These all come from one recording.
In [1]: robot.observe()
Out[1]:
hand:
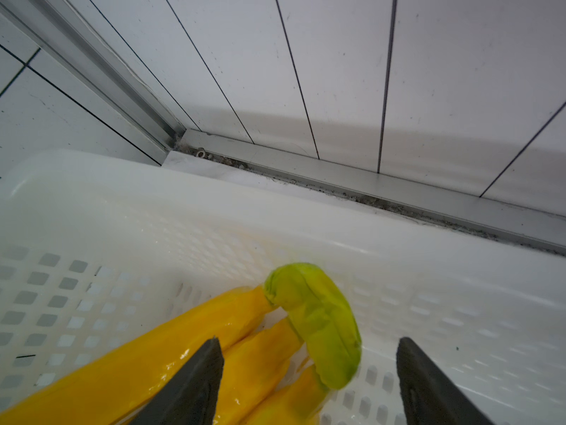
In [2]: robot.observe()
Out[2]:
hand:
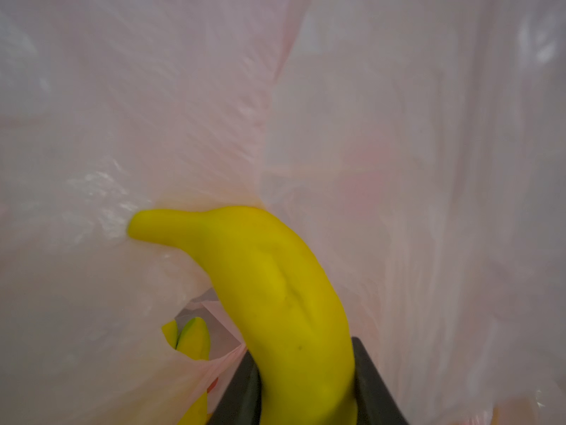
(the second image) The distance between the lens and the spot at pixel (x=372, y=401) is 62 millimeters.
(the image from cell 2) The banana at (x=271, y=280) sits 70 millimeters from the camera.
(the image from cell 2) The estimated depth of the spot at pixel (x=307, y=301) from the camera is 69 millimeters.
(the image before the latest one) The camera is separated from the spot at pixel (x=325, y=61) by 149 millimeters.
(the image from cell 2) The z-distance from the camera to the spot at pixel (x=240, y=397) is 64 millimeters.
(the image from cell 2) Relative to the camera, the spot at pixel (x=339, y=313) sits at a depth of 75 millimeters.
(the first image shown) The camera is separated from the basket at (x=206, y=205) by 94 millimeters.
